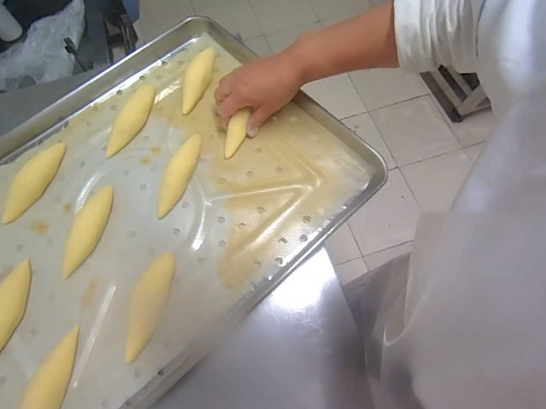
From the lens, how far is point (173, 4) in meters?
1.681

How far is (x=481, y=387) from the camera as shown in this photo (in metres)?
0.172

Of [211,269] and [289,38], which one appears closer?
[211,269]

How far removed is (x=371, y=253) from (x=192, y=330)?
0.977m

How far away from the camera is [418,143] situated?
4.682 ft

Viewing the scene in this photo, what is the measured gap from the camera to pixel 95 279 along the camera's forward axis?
387 millimetres

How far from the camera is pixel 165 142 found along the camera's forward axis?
0.463 m

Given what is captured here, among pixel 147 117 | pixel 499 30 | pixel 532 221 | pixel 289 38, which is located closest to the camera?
pixel 532 221

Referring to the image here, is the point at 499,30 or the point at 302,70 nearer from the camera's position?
the point at 499,30

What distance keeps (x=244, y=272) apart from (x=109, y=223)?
0.652ft

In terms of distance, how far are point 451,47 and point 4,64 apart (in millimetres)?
1146

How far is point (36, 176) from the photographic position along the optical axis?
404 mm

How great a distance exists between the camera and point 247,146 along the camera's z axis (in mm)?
464

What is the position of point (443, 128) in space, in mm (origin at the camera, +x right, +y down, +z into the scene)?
(744, -333, 1437)

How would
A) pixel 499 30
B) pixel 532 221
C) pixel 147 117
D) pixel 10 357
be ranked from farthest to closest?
pixel 147 117 > pixel 10 357 > pixel 499 30 > pixel 532 221

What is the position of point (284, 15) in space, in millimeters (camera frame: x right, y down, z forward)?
(55, -987, 1637)

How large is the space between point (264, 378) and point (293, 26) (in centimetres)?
170.1

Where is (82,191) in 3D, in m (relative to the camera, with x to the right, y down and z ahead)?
(-0.276, -0.019, 0.430)

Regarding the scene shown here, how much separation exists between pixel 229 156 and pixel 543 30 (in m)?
0.342

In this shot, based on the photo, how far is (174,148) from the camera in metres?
0.460

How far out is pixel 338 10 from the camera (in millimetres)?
1699

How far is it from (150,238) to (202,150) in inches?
5.83
